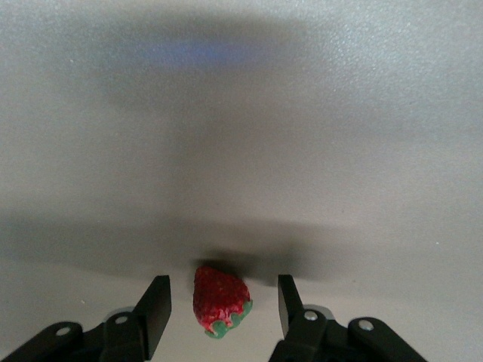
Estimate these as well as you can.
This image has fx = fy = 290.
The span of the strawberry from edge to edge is 0.029 m.
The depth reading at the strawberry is 0.146 m.
